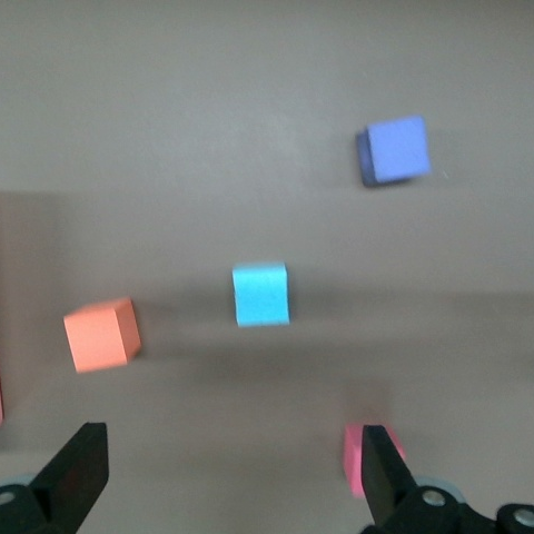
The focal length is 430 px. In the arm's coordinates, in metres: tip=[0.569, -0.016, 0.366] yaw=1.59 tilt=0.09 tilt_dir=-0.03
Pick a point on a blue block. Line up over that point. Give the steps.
Blue block: at (258, 283)
Spot straight below the gripper: (255, 278)
Offset right in the picture ≈ 0.004 m
Offset up in the picture ≈ -0.005 m
Picture right, in the arm's axes = (cos(yaw), sin(yaw)) = (cos(1.59), sin(1.59)) = (-0.019, 1.000)
Picture up, in the arm's axes = (-sin(yaw), cos(yaw)) = (-1.000, -0.019)
Move = offset right * picture right + offset up * picture up = 0.004 * (-0.019, 1.000) + (-0.005) * (-1.000, -0.019) = (0.005, 0.004) m
Target = tip + move = (0.569, -0.016) + (0.005, 0.004) = (0.574, -0.012) m
Distance to move = sqrt(0.005^2 + 0.004^2) = 0.006 m
Lined up to begin with (within 0.02 m)? 0.006 < 0.02, so yes
